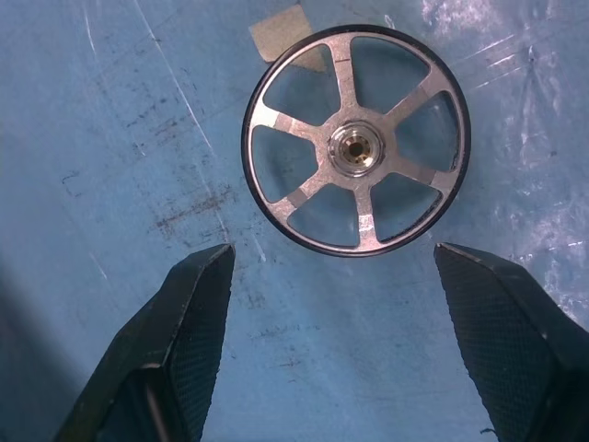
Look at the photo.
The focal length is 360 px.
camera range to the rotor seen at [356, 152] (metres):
0.132
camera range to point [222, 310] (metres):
0.096
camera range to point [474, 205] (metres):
0.148
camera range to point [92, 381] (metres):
0.059
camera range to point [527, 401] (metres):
0.065
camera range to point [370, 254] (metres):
0.149
